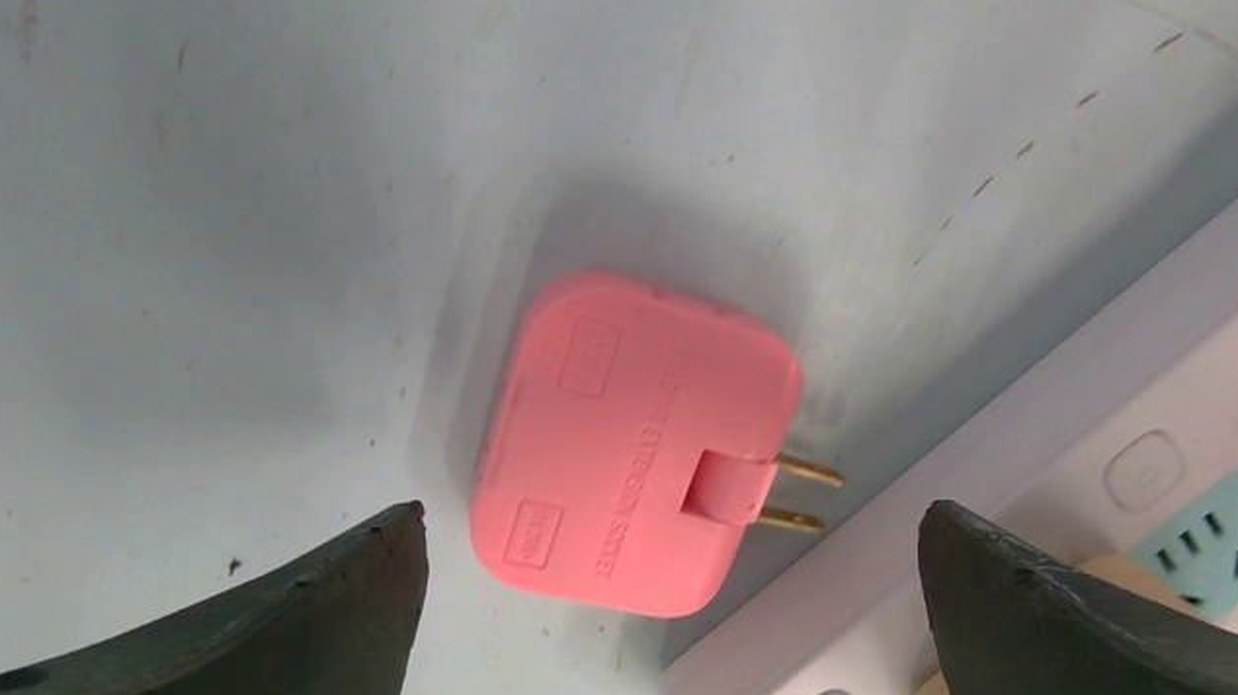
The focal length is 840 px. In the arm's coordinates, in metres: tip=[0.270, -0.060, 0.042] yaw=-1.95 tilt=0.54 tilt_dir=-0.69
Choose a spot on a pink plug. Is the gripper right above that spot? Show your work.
Pink plug: at (637, 448)
Spot straight below the gripper: (655, 484)
Gap right in the image ≈ -0.004 m
Gap up in the image ≈ 0.008 m
Image right, in the arm's axes = (cos(yaw), sin(yaw)) = (cos(-1.95), sin(-1.95)) = (-0.370, -0.929)
Image up, in the arm's axes = (-sin(yaw), cos(yaw)) = (0.929, -0.370)
Move = gap right × image right + gap up × image up = -0.004 × (-0.370, -0.929) + 0.008 × (0.929, -0.370) = (0.009, 0.001) m
Target = tip + move = (0.270, -0.060) + (0.009, 0.001) = (0.279, -0.059) m
Length of the move = √(0.009² + 0.001²) = 0.009 m
Lined up (within 0.02 m)? 0.009 < 0.02, so yes
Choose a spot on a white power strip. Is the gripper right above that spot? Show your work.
White power strip: at (1037, 516)
Spot straight below the gripper: (655, 484)
Gap right in the image ≈ 0.075 m
Gap up in the image ≈ -0.008 m
Image right, in the arm's axes = (cos(yaw), sin(yaw)) = (cos(-1.95), sin(-1.95)) = (-0.370, -0.929)
Image up, in the arm's axes = (-sin(yaw), cos(yaw)) = (0.929, -0.370)
Move = gap right × image right + gap up × image up = 0.075 × (-0.370, -0.929) + (-0.008) × (0.929, -0.370) = (-0.035, -0.067) m
Target = tip + move = (0.270, -0.060) + (-0.035, -0.067) = (0.235, -0.127) m
Length of the move = √((-0.035)² + (-0.067)²) = 0.076 m
Lined up (within 0.02 m)? 0.076 ≥ 0.02, so no
